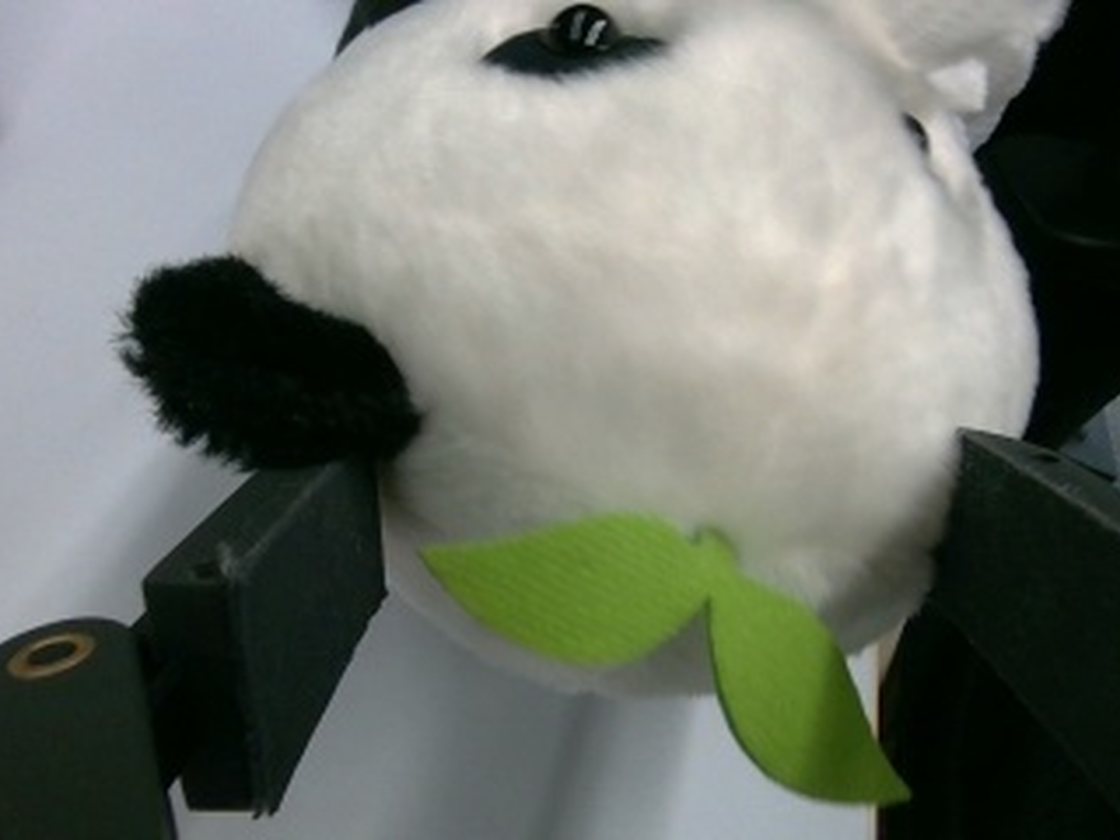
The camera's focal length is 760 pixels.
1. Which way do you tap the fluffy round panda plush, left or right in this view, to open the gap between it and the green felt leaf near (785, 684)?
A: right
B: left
B
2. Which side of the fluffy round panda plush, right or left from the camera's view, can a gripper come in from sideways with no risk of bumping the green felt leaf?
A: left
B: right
A
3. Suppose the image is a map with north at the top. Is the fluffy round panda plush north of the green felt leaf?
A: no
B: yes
B
